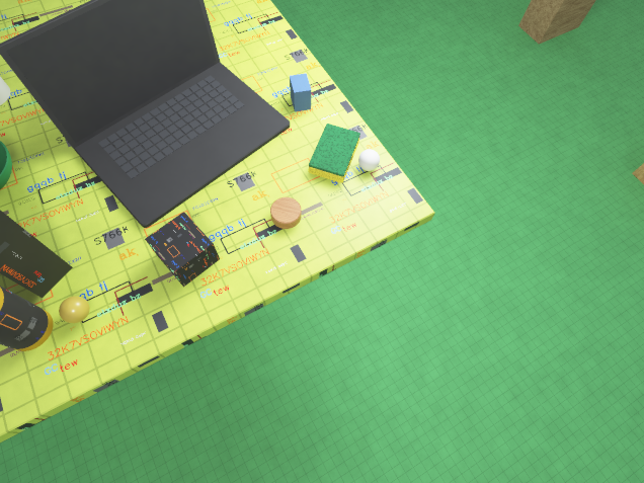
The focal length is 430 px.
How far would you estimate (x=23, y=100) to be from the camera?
85.9 centimetres

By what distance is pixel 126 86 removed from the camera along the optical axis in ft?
2.603

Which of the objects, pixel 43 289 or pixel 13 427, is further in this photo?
pixel 43 289

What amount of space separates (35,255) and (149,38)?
425mm

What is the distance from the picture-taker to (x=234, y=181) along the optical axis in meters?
0.791

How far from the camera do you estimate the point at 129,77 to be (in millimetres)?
786

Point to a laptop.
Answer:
(143, 97)

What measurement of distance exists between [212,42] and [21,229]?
0.517m

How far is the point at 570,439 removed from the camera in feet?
4.733

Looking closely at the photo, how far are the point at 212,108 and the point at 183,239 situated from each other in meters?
0.321

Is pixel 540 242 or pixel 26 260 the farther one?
pixel 540 242

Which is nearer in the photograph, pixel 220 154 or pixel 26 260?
pixel 26 260

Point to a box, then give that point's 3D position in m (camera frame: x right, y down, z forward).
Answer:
(183, 248), at (-0.214, 0.011, 0.659)

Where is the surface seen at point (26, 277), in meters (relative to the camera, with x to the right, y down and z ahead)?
(-0.437, 0.054, 0.631)

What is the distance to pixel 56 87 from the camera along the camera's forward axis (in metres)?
0.707

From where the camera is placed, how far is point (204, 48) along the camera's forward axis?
0.861m

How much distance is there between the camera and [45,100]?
2.320 feet

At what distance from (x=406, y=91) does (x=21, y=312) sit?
76.39 inches

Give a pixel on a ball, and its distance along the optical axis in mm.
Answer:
(369, 160), 780 mm

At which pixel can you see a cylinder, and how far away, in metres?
(286, 213), 0.741 metres

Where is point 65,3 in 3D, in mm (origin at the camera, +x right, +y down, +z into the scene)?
(-597, -553, 992)
